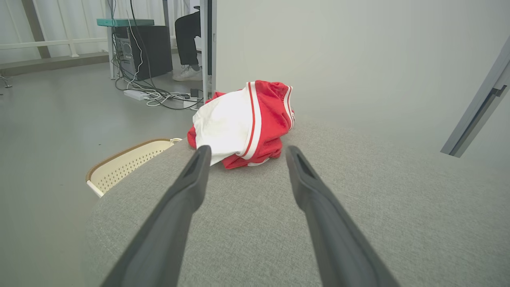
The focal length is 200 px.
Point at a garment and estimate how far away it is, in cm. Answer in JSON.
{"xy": [242, 124], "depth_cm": 29.7}
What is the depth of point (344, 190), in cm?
28.0
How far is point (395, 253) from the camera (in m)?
0.208
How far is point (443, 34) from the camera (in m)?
0.543
